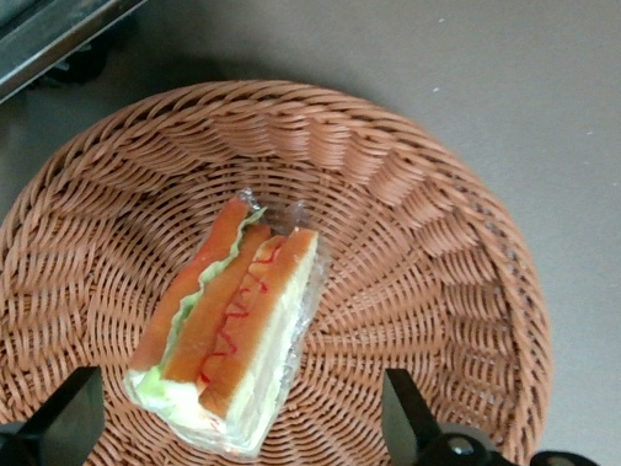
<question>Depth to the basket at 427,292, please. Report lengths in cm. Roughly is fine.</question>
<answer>27cm.</answer>
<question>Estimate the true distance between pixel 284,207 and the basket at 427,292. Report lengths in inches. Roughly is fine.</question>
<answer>4in.</answer>
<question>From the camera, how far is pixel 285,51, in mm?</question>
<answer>260mm.</answer>
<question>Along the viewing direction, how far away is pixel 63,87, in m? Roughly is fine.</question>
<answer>0.26m.</answer>
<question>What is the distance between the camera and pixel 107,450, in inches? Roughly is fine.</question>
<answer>11in.</answer>
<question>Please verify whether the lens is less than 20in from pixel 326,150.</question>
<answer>Yep.</answer>
